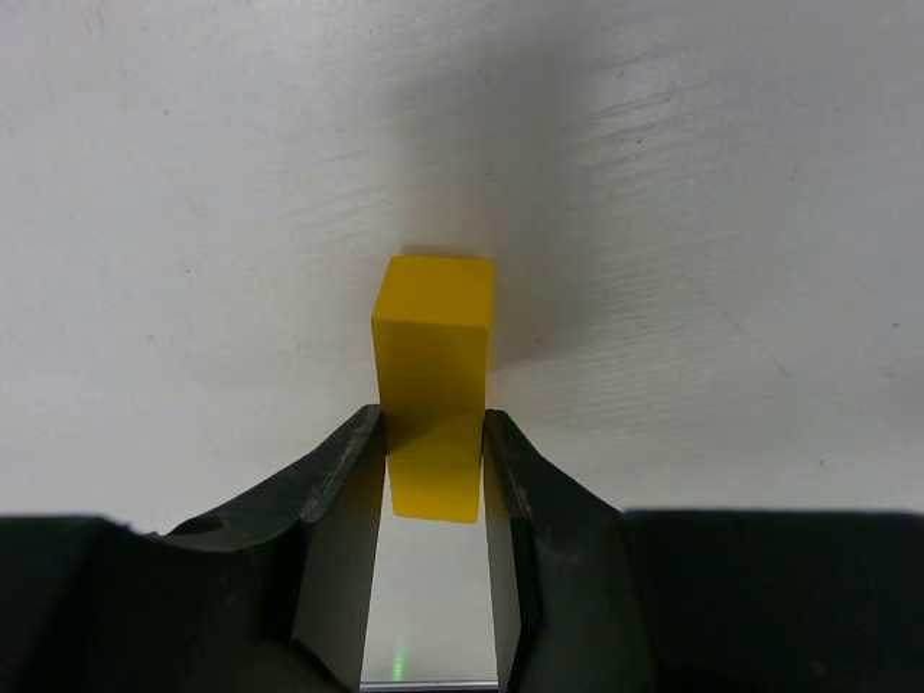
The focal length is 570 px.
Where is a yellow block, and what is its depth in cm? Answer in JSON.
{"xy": [430, 316], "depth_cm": 11.9}
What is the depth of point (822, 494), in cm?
18.6
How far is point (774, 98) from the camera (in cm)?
10.7
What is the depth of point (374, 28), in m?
0.10
